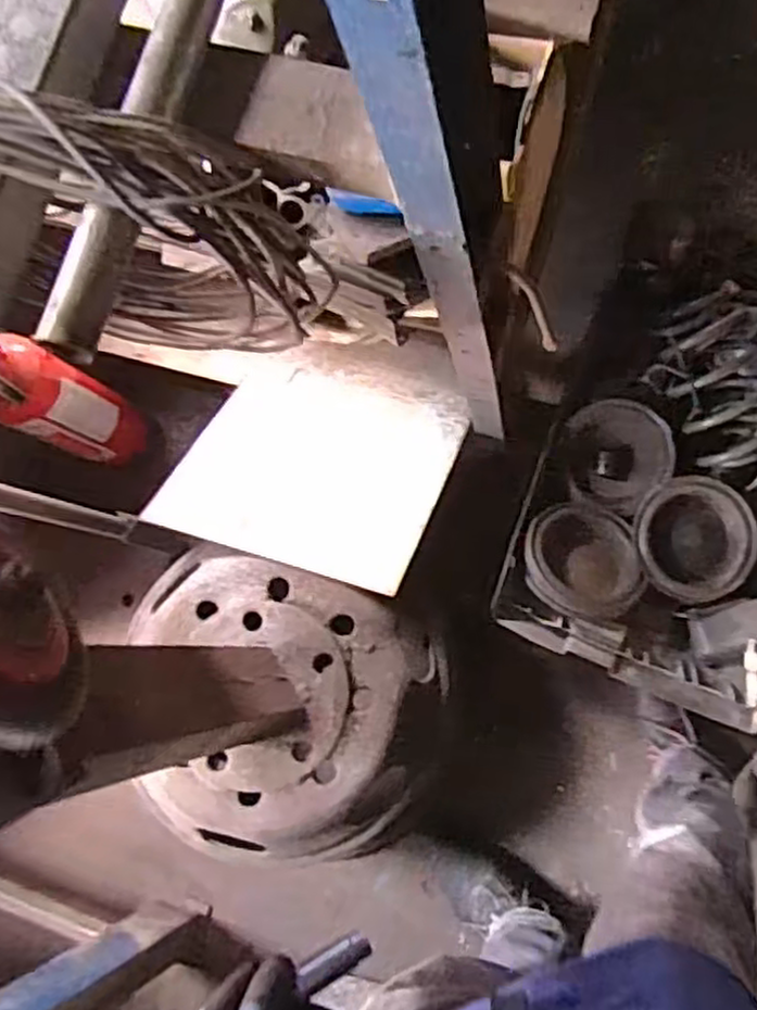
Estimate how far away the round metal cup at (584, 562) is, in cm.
126.9
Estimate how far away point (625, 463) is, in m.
1.298
